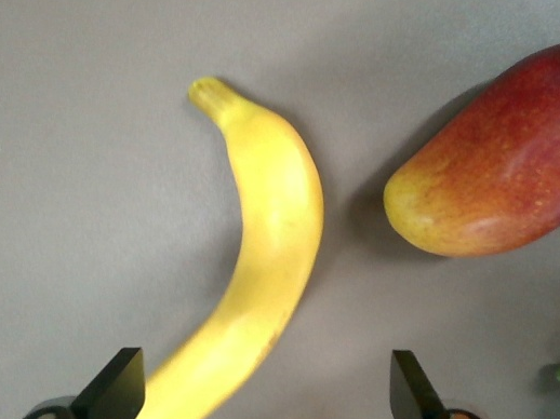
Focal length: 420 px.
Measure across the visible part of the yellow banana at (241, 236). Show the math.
Actual size ≈ 15.3 cm
Opposite edges: (211, 412), (264, 107)
Size in the image = √((264 − 211)² + (412 − 107)²) = 310 px
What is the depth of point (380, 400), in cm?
23.4
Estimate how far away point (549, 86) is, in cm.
15.3
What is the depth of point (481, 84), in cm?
20.1
